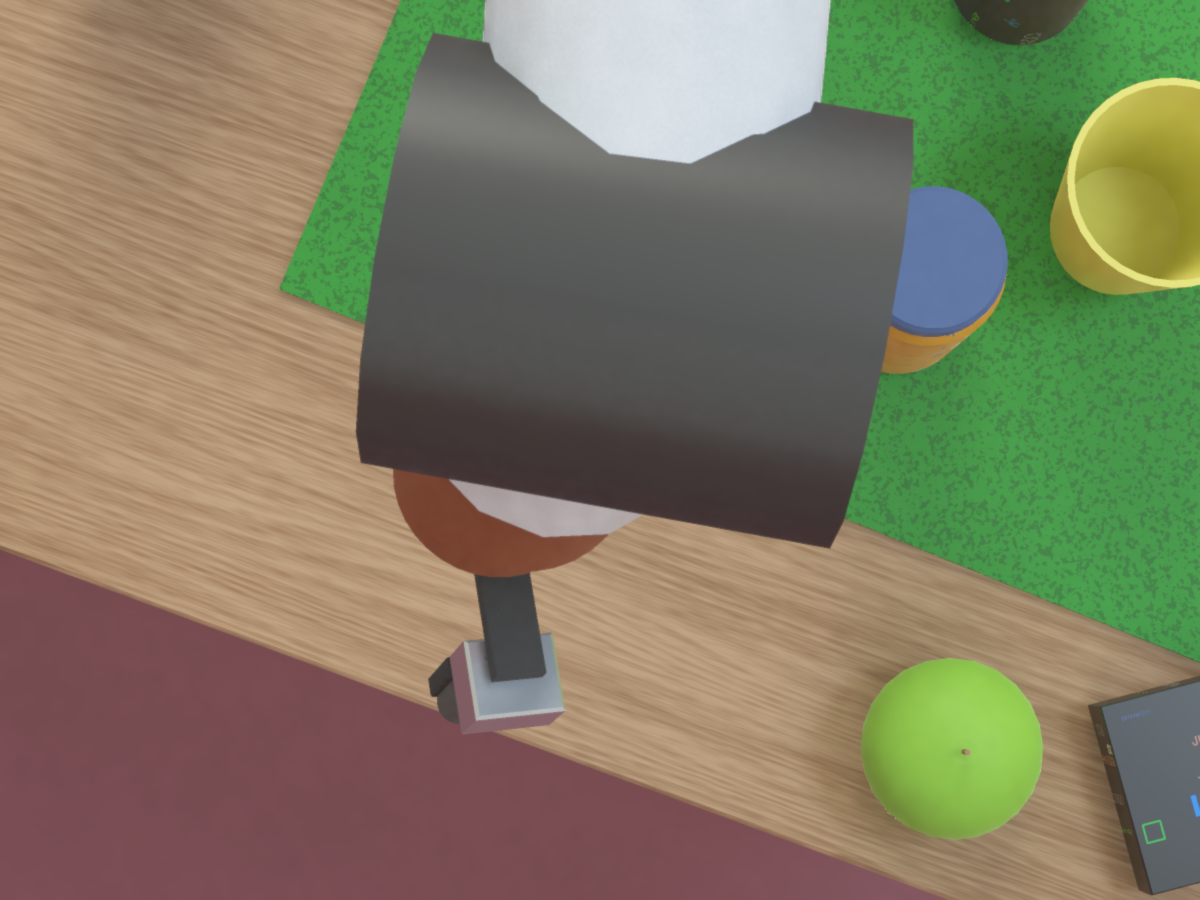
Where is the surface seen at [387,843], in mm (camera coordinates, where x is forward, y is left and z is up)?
(2036, 179, -332)

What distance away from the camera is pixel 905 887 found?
6.674ft

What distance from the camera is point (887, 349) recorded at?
106.0 centimetres

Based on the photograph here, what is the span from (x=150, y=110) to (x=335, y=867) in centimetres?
102.5

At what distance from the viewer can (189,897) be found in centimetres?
203.2

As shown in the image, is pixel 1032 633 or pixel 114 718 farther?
pixel 114 718

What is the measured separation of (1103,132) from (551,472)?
1.924ft

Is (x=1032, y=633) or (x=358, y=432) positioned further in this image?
(x=1032, y=633)

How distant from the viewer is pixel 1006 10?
109.4 centimetres

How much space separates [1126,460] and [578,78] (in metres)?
0.651

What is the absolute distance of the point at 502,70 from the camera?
55.1 centimetres

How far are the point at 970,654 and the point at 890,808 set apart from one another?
3.69 inches

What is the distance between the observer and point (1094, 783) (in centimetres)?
112.1

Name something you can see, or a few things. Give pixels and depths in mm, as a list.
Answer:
- cup (1134, 192): 1138 mm

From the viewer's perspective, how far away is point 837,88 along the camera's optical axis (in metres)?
1.146

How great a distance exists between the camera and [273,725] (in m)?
2.044

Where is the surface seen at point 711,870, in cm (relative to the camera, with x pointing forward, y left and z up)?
(203.5, -9.4, -35.5)

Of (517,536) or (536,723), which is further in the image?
(536,723)
